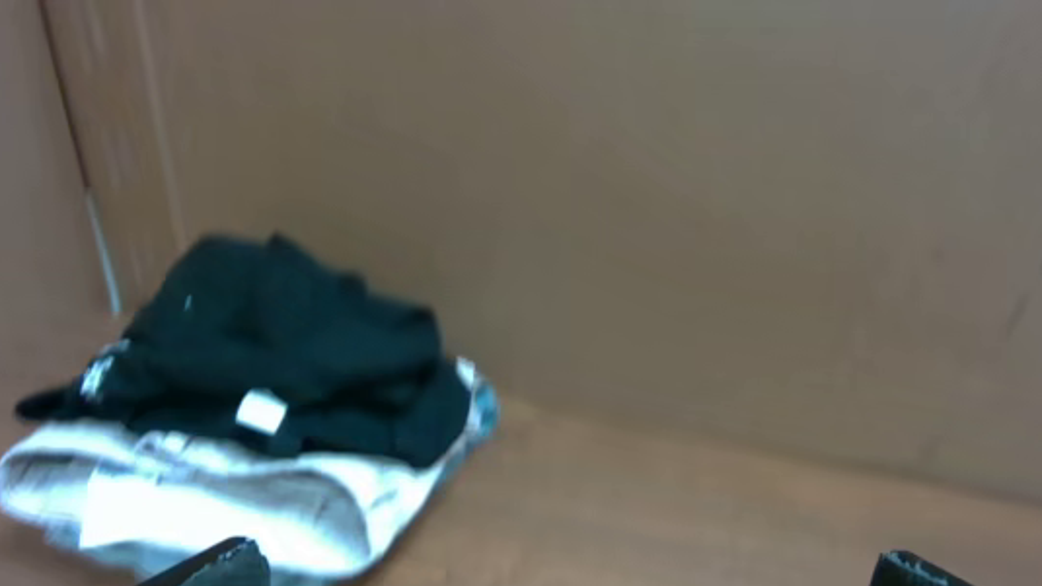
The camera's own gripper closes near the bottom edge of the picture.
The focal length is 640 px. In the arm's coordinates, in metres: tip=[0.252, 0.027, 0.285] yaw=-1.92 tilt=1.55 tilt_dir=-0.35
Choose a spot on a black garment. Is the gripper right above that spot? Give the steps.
Black garment: pixel (256, 322)
Going straight down, the gripper lands: below the picture
Offset right in the picture ≈ -0.197 m
Offset up in the picture ≈ 0.336 m
Picture right, in the arm's axes = (cos(yaw), sin(yaw)) = (cos(-1.92), sin(-1.92)) = (-0.342, -0.940)
Picture up, in the arm's axes = (-sin(yaw), cos(yaw)) = (0.940, -0.342)
Move = offset right * picture right + offset up * picture up = -0.197 * (-0.342, -0.940) + 0.336 * (0.940, -0.342) = (0.383, 0.070) m
Target = tip + move = (0.252, 0.027) + (0.383, 0.070) = (0.635, 0.097) m
Length of the move = sqrt(0.383^2 + 0.070^2) = 0.389 m
Lined up (within 0.02 m)? 0.389 >= 0.02, so no
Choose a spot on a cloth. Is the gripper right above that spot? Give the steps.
Cloth: pixel (135, 499)
Going straight down, the gripper lands: below the picture
Offset right in the picture ≈ -0.229 m
Offset up in the picture ≈ 0.235 m
Picture right, in the arm's axes = (cos(yaw), sin(yaw)) = (cos(-1.92), sin(-1.92)) = (-0.342, -0.940)
Picture up, in the arm's axes = (-sin(yaw), cos(yaw)) = (0.940, -0.342)
Move = offset right * picture right + offset up * picture up = -0.229 * (-0.342, -0.940) + 0.235 * (0.940, -0.342) = (0.299, 0.135) m
Target = tip + move = (0.252, 0.027) + (0.299, 0.135) = (0.551, 0.162) m
Length of the move = sqrt(0.299^2 + 0.135^2) = 0.328 m
Lined up (within 0.02 m)? 0.328 >= 0.02, so no
